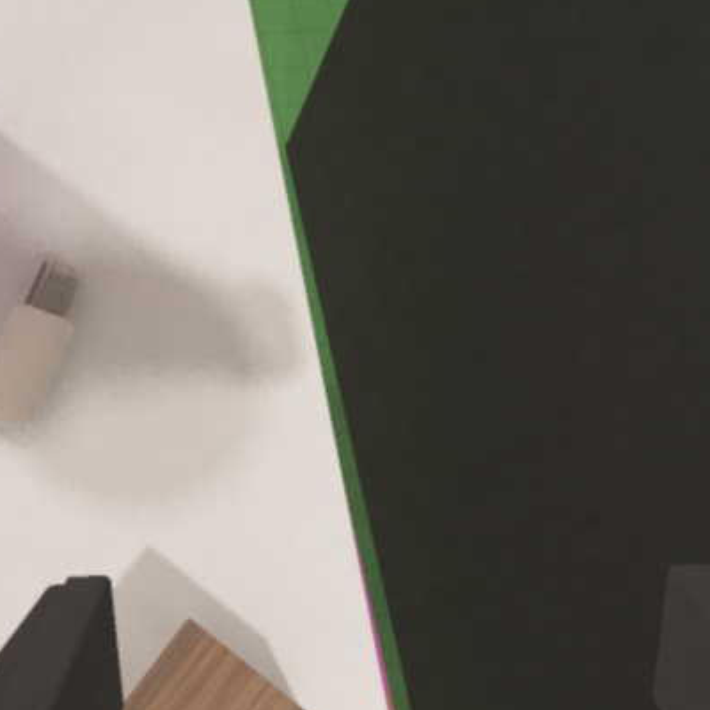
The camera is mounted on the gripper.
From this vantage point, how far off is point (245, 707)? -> 17.5 centimetres
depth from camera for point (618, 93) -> 47.5 centimetres
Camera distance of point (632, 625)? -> 53.8 centimetres
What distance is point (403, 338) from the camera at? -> 82.6 centimetres
